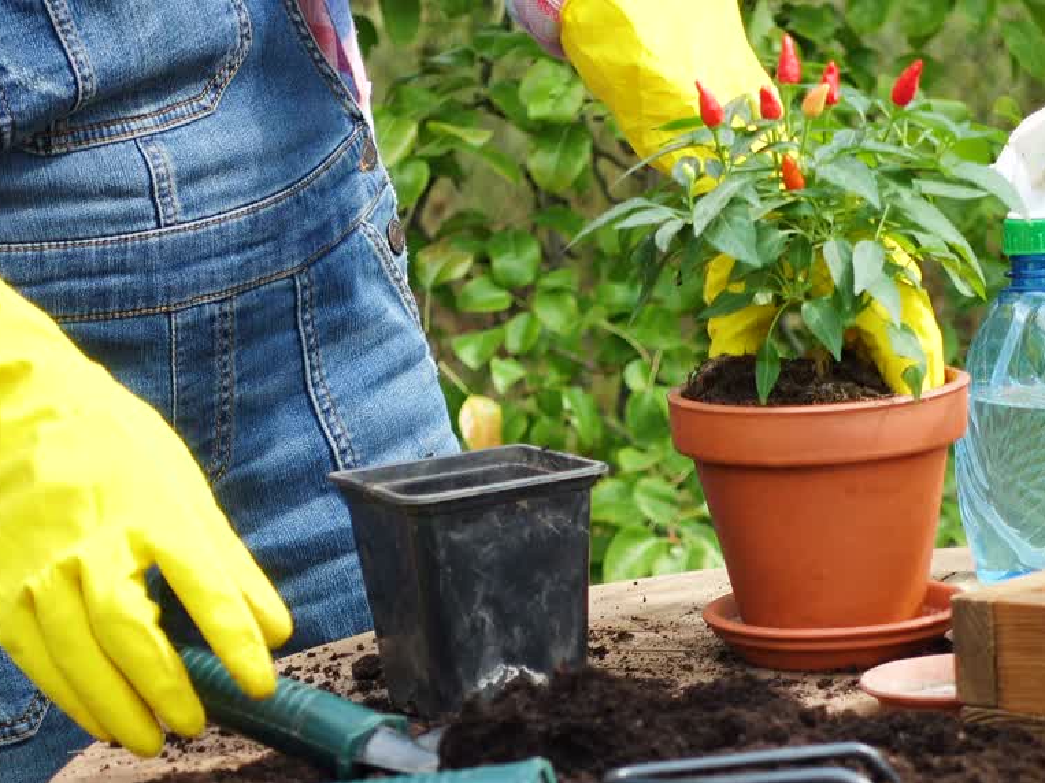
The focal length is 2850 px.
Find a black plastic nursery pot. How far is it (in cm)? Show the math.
Pixel: (474, 568)
Edge pixels: (418, 712), (523, 446)
Size in pixels = √((523 − 418)² + (712 − 446)²) = 286 px
Real size ≈ 13.3 cm
Depth = focal length × real size ÷ size in pixels = 2850 × 13.3 ÷ 286 = 132.5 cm
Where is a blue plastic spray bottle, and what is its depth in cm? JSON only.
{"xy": [1041, 360], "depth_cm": 169.1}
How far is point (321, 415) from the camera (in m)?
1.702
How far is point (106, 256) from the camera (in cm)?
158.6
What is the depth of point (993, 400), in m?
1.703
